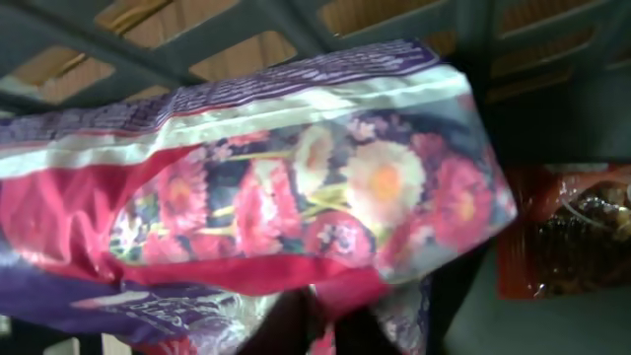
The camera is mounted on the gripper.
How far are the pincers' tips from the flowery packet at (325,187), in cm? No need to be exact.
5 centimetres
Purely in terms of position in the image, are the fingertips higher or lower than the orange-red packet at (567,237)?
Lower
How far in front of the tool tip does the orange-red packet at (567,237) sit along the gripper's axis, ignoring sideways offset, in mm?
19 millimetres
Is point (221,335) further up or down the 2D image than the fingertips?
Down
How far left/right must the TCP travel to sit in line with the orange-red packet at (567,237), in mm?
Right: 87 millimetres
